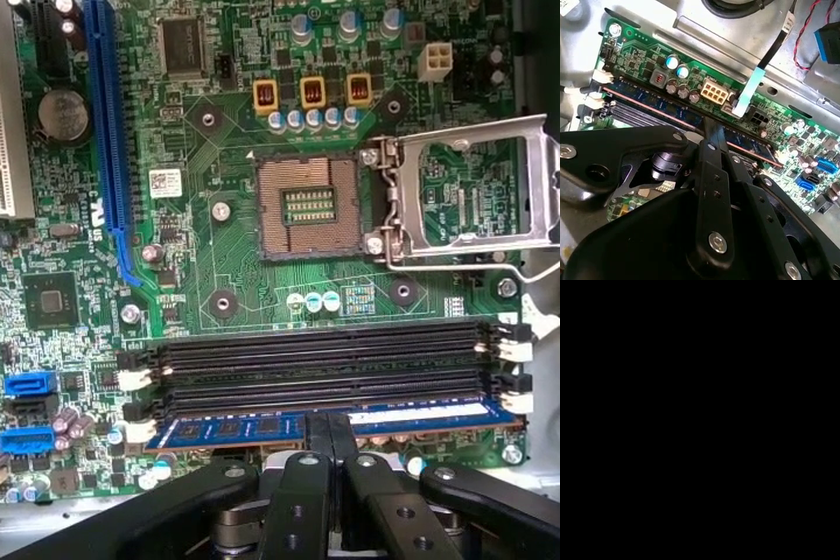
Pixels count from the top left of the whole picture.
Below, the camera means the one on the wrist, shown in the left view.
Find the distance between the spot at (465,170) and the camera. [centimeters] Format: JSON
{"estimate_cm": 19}
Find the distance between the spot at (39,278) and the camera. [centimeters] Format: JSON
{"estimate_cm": 19}
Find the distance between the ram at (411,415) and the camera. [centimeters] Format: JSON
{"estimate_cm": 17}
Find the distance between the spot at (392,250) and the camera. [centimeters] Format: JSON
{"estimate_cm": 19}
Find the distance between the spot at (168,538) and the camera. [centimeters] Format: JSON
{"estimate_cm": 9}
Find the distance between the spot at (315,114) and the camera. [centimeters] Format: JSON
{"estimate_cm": 18}
